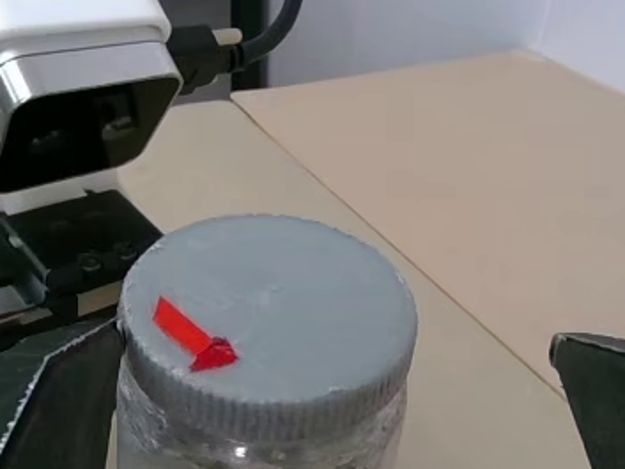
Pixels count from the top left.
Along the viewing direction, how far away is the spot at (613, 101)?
739 mm

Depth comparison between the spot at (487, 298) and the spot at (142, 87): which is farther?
the spot at (487, 298)

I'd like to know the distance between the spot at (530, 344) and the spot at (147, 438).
308 mm

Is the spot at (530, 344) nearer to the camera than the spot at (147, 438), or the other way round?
the spot at (147, 438)

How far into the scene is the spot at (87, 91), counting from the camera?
145 mm

